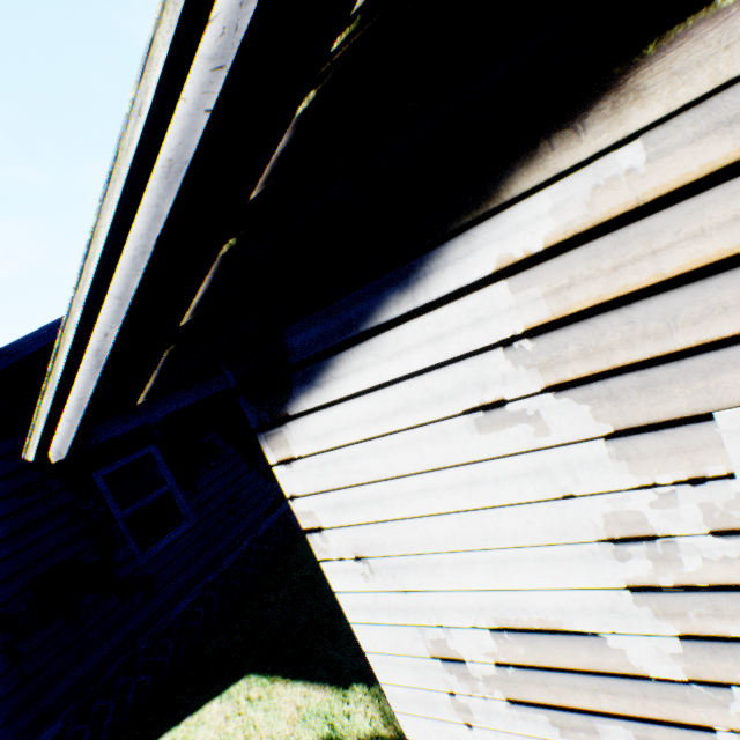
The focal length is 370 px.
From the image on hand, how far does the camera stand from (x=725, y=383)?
1.22 meters

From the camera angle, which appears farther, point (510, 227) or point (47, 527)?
point (47, 527)

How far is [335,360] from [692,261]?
55.2 inches

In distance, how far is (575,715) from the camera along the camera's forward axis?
185 cm

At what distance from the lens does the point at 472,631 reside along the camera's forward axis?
6.50ft

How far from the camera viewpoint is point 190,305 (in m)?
2.17

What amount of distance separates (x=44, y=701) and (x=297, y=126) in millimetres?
6876

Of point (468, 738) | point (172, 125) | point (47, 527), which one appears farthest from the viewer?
point (47, 527)

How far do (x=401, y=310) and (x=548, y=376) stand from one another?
653mm

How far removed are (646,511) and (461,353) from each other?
932mm

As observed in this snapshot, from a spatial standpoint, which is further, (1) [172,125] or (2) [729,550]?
(2) [729,550]

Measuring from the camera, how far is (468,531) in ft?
5.93

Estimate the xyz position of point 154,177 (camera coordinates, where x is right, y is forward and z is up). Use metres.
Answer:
(-0.78, 1.33, 0.69)

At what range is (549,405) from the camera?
1.47 meters

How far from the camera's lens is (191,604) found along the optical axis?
6.23 metres

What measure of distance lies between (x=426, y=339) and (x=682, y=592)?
1.43 meters

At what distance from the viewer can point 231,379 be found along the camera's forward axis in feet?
7.28

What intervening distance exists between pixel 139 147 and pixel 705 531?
241 cm

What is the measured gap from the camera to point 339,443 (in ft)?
6.56

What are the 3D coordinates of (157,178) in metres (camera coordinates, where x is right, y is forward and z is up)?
(-0.76, 1.33, 0.69)

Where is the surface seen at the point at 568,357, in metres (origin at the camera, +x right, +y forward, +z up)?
(0.75, 1.40, 0.05)

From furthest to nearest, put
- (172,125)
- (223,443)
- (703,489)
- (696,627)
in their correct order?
(223,443), (696,627), (703,489), (172,125)

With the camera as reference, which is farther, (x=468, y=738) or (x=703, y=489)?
(x=468, y=738)
